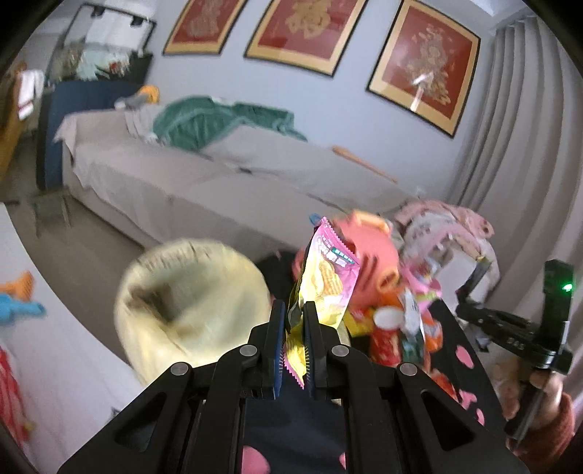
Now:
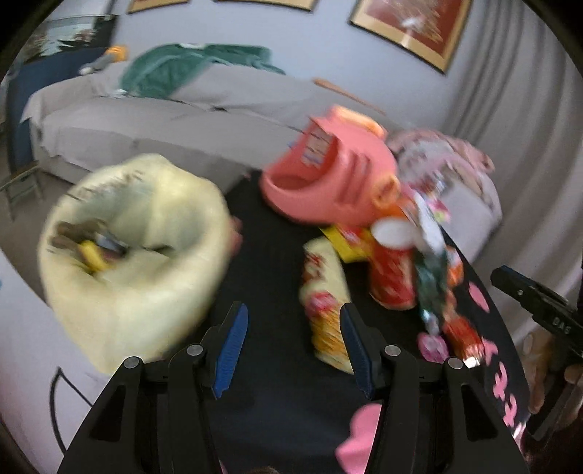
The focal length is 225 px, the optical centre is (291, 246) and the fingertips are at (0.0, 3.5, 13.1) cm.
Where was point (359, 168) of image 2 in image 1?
[368, 266]
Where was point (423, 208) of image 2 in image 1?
[409, 300]
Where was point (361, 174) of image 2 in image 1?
[369, 270]
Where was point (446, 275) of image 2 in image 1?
[425, 345]
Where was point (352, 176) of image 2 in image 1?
[362, 272]
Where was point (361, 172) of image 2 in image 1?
[370, 268]
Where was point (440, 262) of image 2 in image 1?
[416, 339]
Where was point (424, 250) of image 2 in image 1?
[405, 332]
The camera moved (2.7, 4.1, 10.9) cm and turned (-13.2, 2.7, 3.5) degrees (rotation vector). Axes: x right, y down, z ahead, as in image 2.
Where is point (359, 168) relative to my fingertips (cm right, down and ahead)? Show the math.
In image 1: (368, 266)
Lens distortion: too large to triangulate
Depth ≈ 27.3 cm
Right of the camera ≈ 8.9 cm
Down from the camera ≈ -10.3 cm
Offset = (right, down, depth) − fingertips = (8.9, -10.3, 27.3) − (0.0, 3.5, 13.1) = (8.9, -13.8, 14.2) cm
Between the fingers? no
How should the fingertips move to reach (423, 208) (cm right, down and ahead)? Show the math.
In image 1: (409, 300)
Lens distortion: too large to triangulate
Depth ≈ 19.1 cm
Right of the camera ≈ 13.0 cm
Down from the camera ≈ -3.8 cm
Offset = (right, down, depth) − fingertips = (13.0, -3.8, 19.1) − (0.0, 3.5, 13.1) = (13.0, -7.3, 6.0) cm
Between the fingers? no
